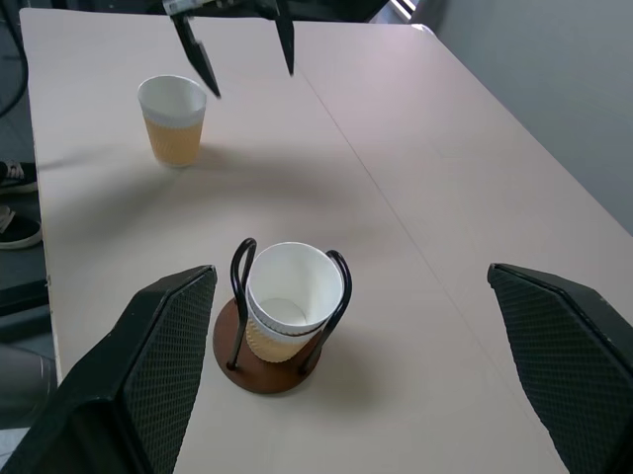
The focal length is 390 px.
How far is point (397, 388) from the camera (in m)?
0.370
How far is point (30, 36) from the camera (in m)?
0.521
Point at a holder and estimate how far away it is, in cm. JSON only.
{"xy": [258, 375], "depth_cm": 34.2}
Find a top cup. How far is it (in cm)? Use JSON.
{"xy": [295, 283], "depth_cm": 34.5}
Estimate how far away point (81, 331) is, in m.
0.333
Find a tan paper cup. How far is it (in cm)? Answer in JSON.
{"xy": [172, 101], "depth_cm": 43.8}
